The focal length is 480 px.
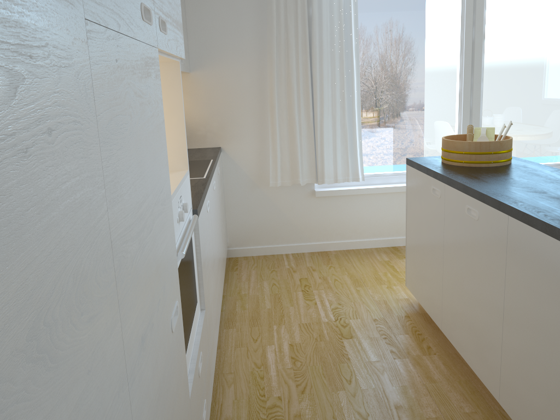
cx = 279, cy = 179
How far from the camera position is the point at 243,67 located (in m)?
3.84

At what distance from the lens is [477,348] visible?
7.15 feet

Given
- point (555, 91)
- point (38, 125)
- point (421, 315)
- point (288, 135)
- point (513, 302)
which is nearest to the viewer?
point (38, 125)

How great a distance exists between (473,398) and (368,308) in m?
0.98

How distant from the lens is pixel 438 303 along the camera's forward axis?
2.61m

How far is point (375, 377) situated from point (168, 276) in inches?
60.9

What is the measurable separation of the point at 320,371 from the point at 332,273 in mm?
1269

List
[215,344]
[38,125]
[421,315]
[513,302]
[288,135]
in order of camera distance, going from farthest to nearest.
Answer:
[288,135]
[421,315]
[215,344]
[513,302]
[38,125]

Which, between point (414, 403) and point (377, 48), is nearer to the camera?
point (414, 403)

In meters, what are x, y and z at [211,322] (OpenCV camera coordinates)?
(-0.33, 0.68, 2.31)

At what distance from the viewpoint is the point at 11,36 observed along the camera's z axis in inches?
18.6

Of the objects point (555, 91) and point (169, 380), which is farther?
point (555, 91)

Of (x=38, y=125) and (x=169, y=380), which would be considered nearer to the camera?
(x=38, y=125)

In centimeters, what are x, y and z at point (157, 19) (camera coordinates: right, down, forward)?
(-33, -43, 130)

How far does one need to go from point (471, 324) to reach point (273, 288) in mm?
1556

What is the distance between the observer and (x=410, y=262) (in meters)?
3.04

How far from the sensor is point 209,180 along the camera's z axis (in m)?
2.64

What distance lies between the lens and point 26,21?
0.51m

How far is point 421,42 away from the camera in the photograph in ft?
13.1

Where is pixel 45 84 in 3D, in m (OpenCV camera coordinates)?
(-0.26, -0.11, 0.54)

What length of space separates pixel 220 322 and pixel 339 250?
1490 millimetres

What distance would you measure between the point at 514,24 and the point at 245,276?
3.02 m

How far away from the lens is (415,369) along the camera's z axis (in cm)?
243
